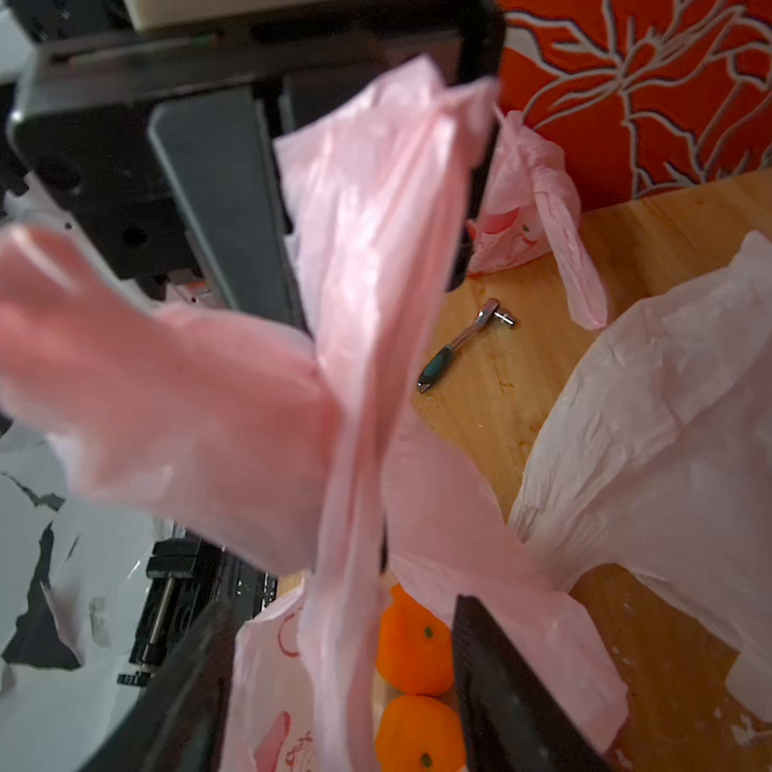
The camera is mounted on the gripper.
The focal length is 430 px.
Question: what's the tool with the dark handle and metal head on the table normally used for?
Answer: turning nuts and bolts

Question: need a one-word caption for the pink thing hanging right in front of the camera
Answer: Bag

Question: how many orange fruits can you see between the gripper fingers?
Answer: Two orange fruits are visible.

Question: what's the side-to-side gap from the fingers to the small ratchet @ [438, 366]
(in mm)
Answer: right: 108 millimeters

